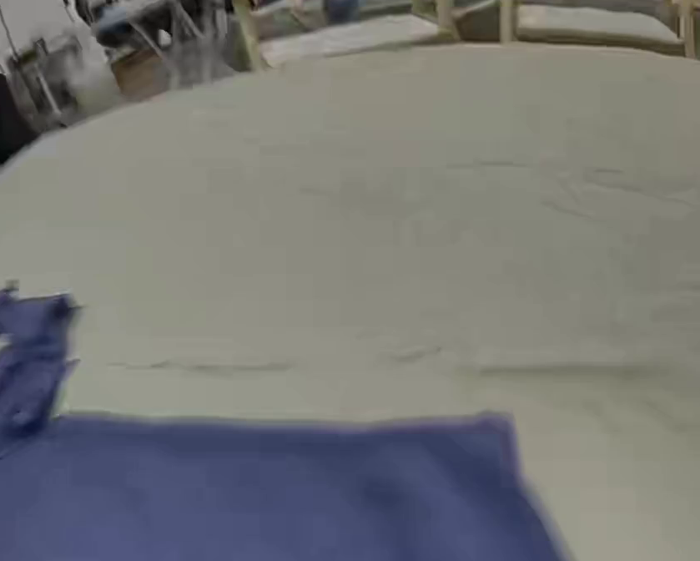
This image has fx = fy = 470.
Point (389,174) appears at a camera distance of 42.0 cm.
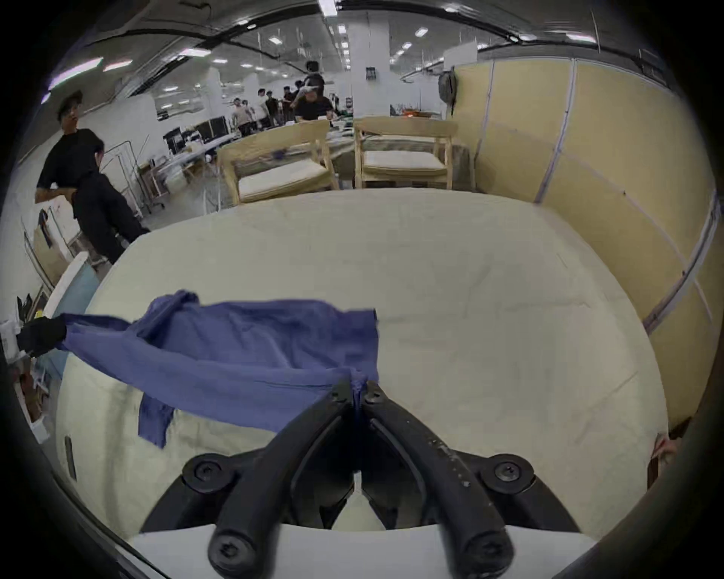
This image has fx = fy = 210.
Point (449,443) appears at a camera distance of 20.5 cm.
